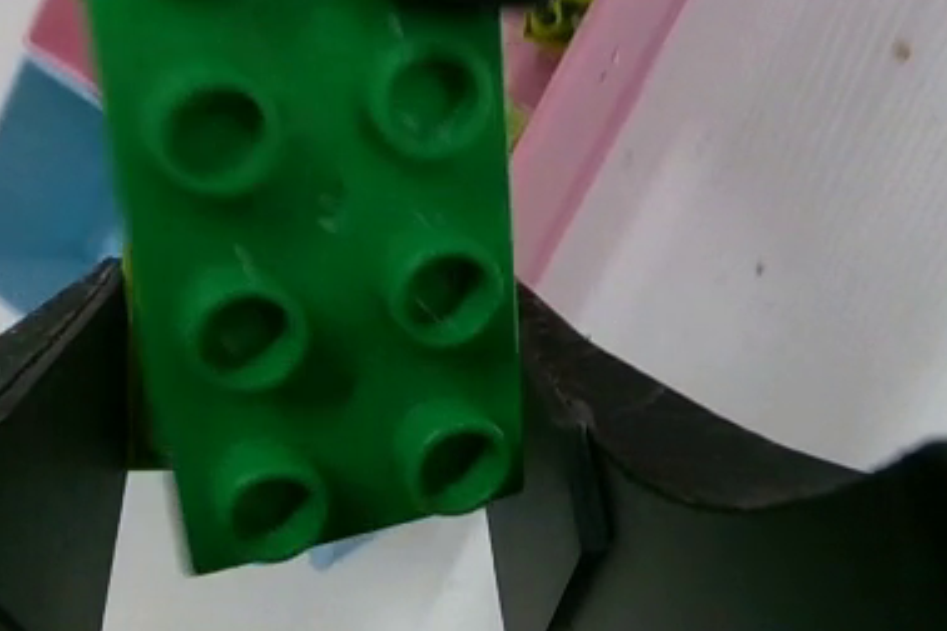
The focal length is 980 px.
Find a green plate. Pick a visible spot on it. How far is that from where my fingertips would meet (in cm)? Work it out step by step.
Where the fingertips would meet: at (301, 283), depth ≈ 14.9 cm
Green plate: at (296, 286), depth ≈ 8.1 cm
Forward = object depth - fingertip depth = 8.1 - 14.9 = -6.8 cm
Right of the fingertips ≈ 0.2 cm
Down from the fingertips ≈ -0.7 cm
Straight-line distance = √(forward² + right² + down²) = √((-6.8)² + 0.2² + (-0.7)²) = 6.8 cm
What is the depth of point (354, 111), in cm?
7.6
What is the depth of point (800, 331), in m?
0.271
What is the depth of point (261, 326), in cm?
8.2
